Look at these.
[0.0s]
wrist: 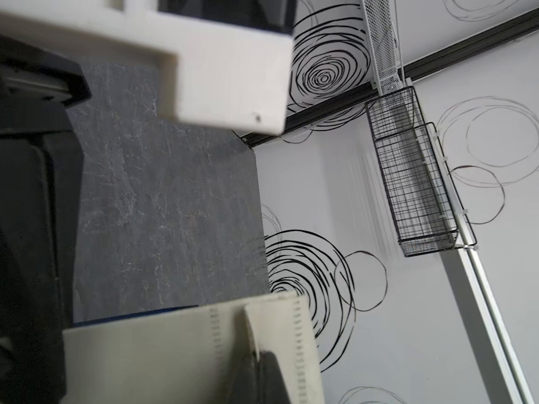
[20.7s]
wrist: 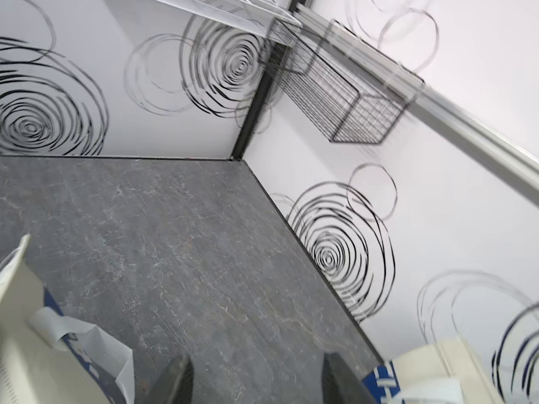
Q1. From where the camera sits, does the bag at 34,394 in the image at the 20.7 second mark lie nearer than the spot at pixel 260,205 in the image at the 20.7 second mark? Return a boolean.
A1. true

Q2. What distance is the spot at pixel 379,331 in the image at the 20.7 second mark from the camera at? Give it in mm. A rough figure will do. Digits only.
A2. 669

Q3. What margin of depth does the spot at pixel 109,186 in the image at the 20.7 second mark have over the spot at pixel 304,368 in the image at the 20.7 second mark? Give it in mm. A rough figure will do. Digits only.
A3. 95

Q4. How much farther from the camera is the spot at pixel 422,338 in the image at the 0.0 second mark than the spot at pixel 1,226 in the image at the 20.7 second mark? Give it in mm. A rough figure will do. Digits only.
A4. 147

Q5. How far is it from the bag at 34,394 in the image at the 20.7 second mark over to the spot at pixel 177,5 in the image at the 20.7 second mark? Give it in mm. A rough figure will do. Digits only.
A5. 568

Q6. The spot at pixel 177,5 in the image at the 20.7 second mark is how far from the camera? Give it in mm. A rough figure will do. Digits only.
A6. 532

